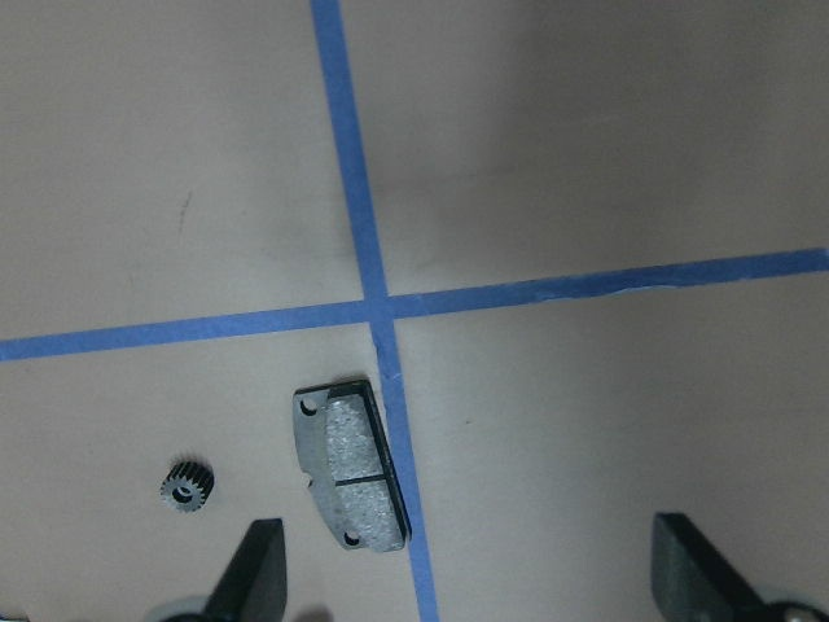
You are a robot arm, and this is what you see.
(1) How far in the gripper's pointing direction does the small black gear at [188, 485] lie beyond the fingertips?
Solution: 11.4 cm.
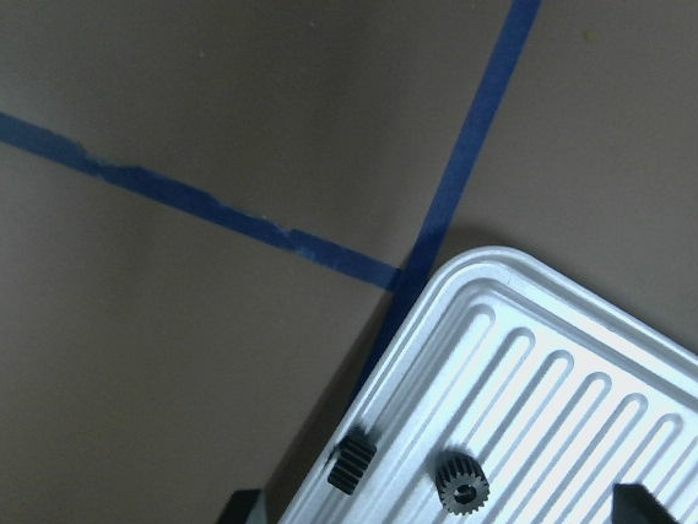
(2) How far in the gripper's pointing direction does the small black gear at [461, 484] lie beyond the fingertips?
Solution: 7.5 cm.
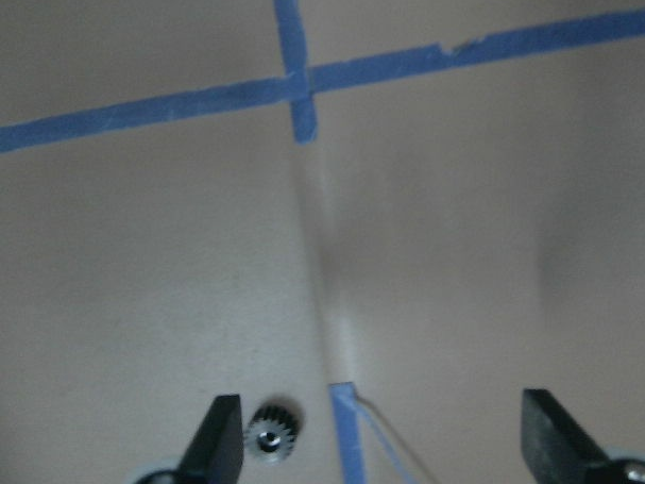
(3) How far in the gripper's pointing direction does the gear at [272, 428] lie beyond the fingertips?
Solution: 5.1 cm.
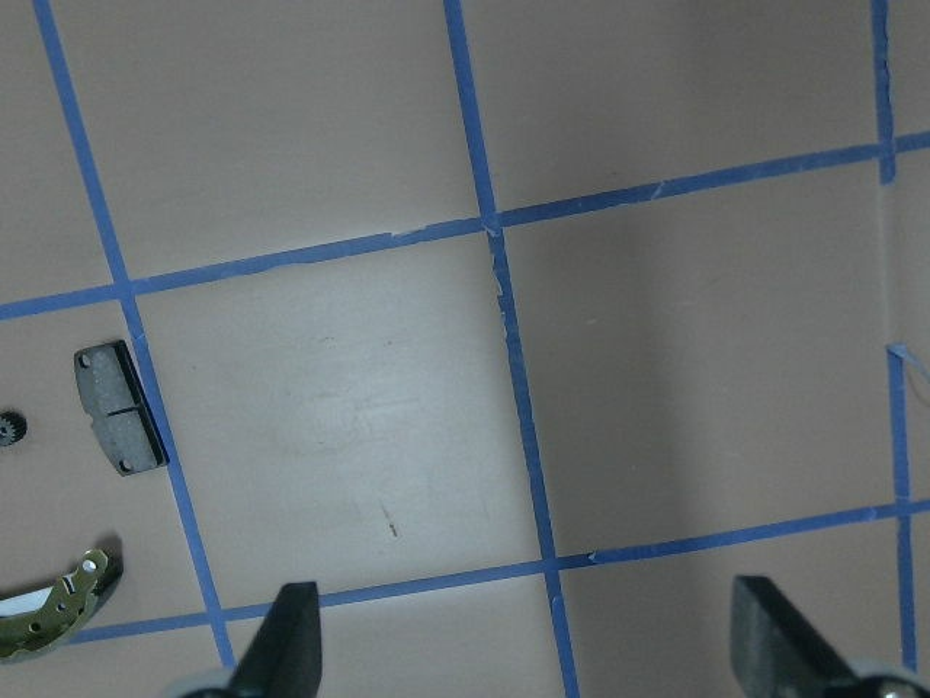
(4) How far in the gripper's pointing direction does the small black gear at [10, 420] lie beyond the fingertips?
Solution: 28.7 cm.
